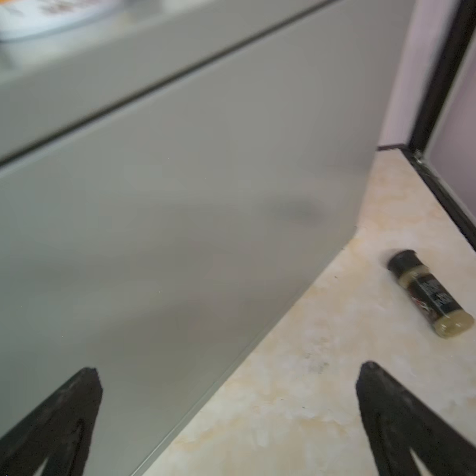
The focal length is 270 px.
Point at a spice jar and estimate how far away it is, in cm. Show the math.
Position in the image: (430, 294)
Edge pixels: (415, 305), (440, 283)
Size in the image = √((440 − 415)² + (305 − 283)²) = 33 px
Actual size ≈ 4.0 cm
Distance = focal length × actual size / size in the image = 270 × 4.0 / 33 = 32.7 cm
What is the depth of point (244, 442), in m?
0.295
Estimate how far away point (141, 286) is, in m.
0.162
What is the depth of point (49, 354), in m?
0.140
